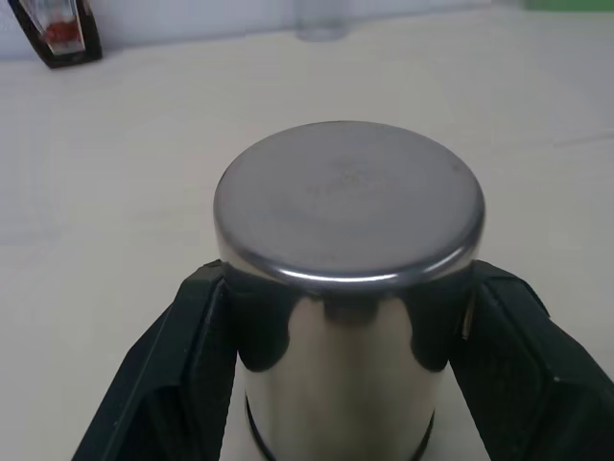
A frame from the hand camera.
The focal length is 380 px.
viewer distance to the cup near <347, 289> (centimeters) = 6.0
estimated depth of the spot at pixel <472, 408> (centimeters) = 7.6
Euclidean the spot at pixel <350, 405>–the cup near <347, 289> (centimeters) = 3.0
measured depth of the spot at pixel <334, 36> (centimeters) = 43.2
